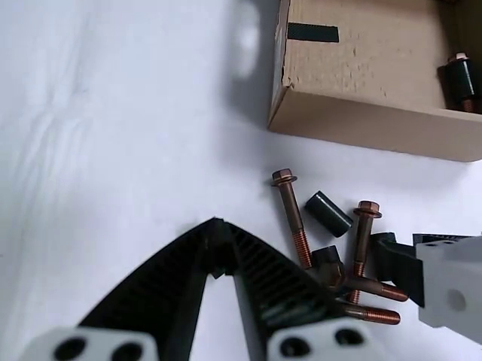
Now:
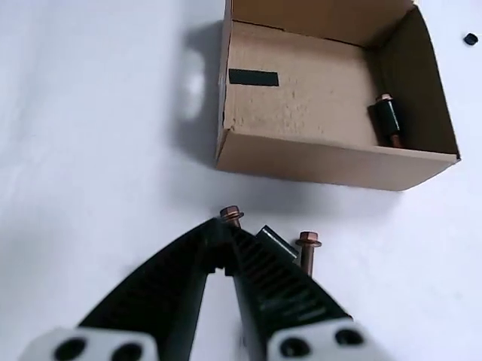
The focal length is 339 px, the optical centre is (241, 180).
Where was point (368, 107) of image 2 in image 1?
[438, 68]
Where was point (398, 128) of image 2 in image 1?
[472, 93]
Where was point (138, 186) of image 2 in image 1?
[190, 145]
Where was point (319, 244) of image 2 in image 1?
[379, 216]
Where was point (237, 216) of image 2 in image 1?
[290, 179]
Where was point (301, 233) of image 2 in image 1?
[361, 202]
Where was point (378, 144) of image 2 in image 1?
[446, 107]
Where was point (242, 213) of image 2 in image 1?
[295, 177]
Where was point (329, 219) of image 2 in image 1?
[388, 189]
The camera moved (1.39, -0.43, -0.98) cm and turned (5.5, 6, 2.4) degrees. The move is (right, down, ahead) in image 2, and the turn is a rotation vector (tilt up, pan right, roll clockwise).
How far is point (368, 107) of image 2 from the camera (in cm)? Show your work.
Match in image 1: (438, 68)
Lens distortion: small
With the camera's turn undone = (438, 68) rotated by (-5.5, -6, -2.4) degrees = (385, 101)
Parallax in x = 385 - 368 = 17 px
Pixels from centre = 385 - 241 = 144 px
Depth = (focal length * move right - pixels from centre * move ahead) / parallax = (339 * 1.39 - 144 * (-0.98)) / 17 = (471.21 - (-141.12)) / 17 = 612.33 / 17 = 36.0 cm
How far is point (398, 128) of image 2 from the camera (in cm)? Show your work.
Match in image 1: (472, 93)
Lens distortion: small
With the camera's turn undone = (472, 93) rotated by (-5.5, -6, -2.4) degrees = (417, 123)
Parallax in x = 417 - 398 = 19 px
Pixels from centre = 417 - 241 = 176 px
Depth = (focal length * move right - pixels from centre * move ahead) / parallax = (339 * 1.39 - 176 * (-0.98)) / 19 = (471.21 - (-172.48)) / 19 = 643.69 / 19 = 33.9 cm
